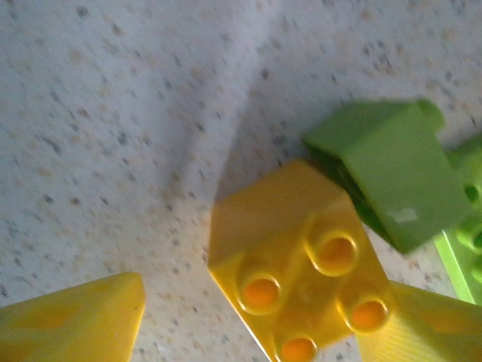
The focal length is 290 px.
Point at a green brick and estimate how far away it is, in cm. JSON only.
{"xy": [392, 173], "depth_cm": 6.3}
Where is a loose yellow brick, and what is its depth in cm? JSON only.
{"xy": [297, 260], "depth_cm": 5.7}
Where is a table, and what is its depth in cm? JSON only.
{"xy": [113, 151], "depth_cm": 8.9}
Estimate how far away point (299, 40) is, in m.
0.08
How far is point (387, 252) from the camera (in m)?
0.10
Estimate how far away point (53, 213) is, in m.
0.09
